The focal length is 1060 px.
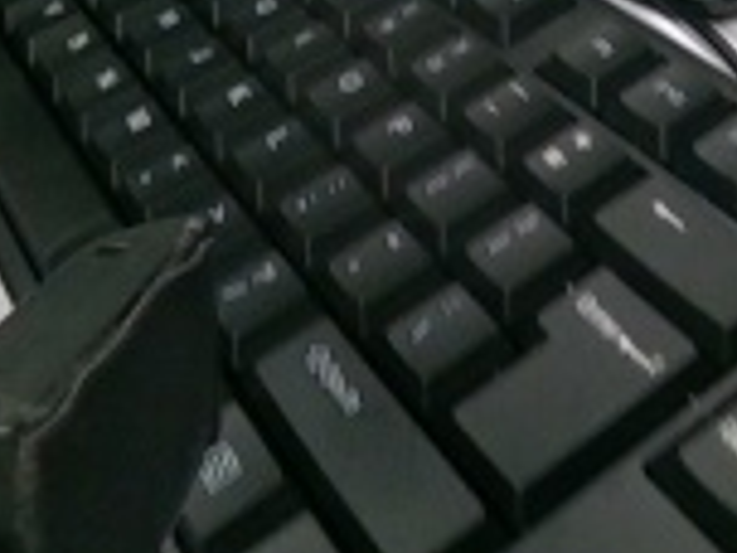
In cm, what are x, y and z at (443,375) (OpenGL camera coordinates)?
(1.2, -1.5, -15.9)

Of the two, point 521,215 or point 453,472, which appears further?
point 521,215

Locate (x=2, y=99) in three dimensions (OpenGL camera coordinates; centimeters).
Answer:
(-8.0, 4.0, -24.0)

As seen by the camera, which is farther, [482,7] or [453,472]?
[482,7]

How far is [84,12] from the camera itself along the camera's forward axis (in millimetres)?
262

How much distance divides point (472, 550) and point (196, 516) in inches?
1.63

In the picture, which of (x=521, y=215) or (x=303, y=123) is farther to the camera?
(x=303, y=123)

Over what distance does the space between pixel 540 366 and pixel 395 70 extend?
81mm

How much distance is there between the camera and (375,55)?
0.705 ft

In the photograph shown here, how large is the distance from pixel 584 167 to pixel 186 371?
0.104 metres

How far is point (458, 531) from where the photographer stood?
14.3cm

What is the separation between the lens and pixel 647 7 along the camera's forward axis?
0.232 m

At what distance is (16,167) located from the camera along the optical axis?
22.3 centimetres

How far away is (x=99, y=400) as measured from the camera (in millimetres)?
74

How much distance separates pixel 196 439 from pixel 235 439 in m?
0.074

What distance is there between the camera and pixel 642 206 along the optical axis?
16.7 centimetres

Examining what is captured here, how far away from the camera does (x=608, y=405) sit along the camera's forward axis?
14.7 centimetres
